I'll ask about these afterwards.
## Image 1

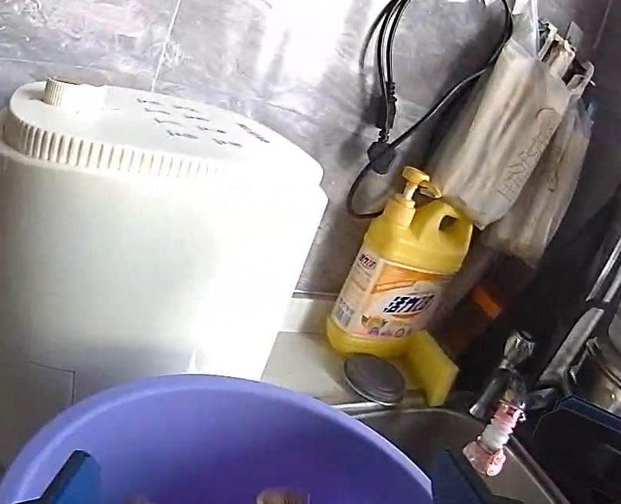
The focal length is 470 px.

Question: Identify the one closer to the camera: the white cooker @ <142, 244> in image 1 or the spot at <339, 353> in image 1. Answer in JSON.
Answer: {"answer": "white cooker @ <142, 244> in image 1"}

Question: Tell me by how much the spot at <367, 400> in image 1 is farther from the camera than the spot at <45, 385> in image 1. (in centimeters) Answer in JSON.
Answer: {"answer_cm": 30.0}

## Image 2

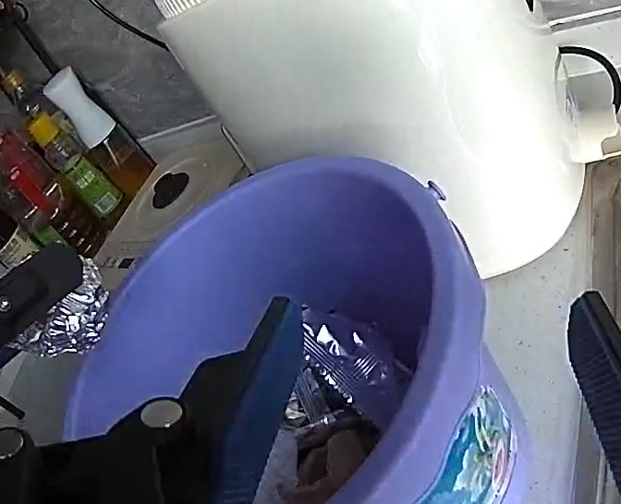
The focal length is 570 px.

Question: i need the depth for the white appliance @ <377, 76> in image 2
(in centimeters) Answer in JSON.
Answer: {"answer_cm": 26.7}

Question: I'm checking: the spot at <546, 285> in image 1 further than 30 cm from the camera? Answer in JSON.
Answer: {"answer": true}

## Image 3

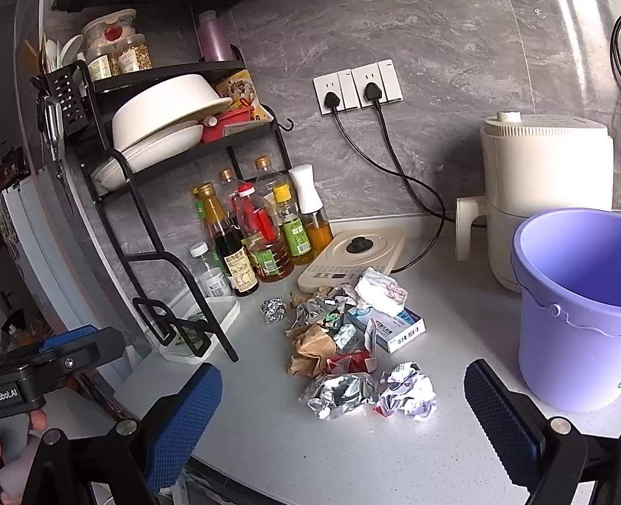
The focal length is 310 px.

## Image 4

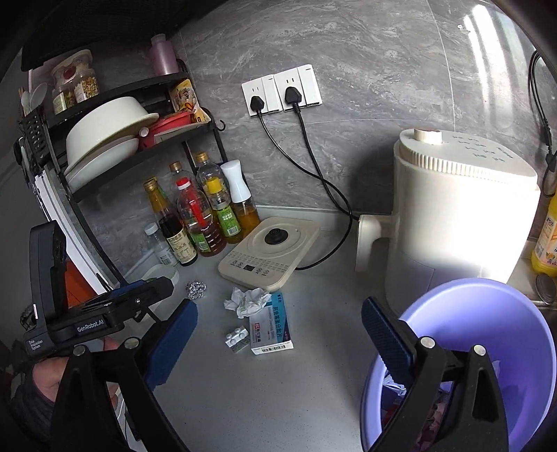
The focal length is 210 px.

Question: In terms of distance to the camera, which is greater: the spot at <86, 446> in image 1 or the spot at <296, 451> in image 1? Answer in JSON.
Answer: {"answer": "spot at <296, 451> in image 1"}

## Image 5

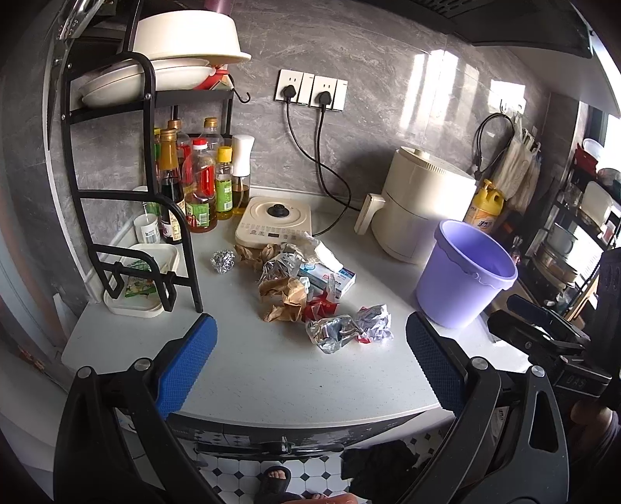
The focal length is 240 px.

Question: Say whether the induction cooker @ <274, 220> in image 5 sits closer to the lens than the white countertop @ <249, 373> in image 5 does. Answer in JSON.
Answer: {"answer": false}

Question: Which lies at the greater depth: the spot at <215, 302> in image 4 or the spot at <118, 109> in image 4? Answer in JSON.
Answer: {"answer": "spot at <215, 302> in image 4"}

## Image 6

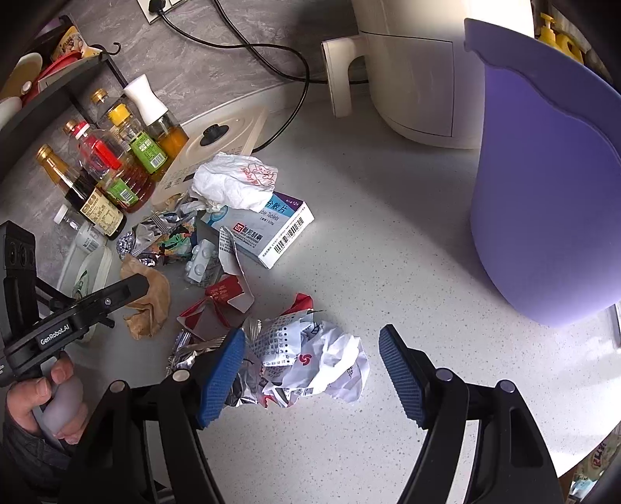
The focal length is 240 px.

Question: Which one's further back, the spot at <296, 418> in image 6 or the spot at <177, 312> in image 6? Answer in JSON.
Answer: {"answer": "spot at <177, 312> in image 6"}

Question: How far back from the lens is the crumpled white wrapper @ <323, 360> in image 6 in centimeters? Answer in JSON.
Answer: {"answer_cm": 11.2}

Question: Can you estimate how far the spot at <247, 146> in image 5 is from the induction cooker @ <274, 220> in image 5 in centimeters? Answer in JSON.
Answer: {"answer_cm": 19.8}

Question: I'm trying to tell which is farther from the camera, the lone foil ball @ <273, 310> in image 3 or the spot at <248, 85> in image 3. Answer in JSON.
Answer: {"answer": "spot at <248, 85> in image 3"}

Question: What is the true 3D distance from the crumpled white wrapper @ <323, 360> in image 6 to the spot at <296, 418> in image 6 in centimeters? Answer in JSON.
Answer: {"answer_cm": 6.8}

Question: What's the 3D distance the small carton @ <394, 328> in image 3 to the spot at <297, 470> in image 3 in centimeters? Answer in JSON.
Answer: {"answer_cm": 22.8}

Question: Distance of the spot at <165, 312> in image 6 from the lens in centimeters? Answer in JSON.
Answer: {"answer_cm": 19.2}

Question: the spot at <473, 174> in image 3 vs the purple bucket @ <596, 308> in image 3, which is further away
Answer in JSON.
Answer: {"answer": "spot at <473, 174> in image 3"}

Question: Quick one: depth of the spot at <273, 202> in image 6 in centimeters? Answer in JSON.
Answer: {"answer_cm": 21.4}

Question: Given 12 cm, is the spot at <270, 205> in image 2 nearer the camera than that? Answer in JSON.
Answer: {"answer": false}

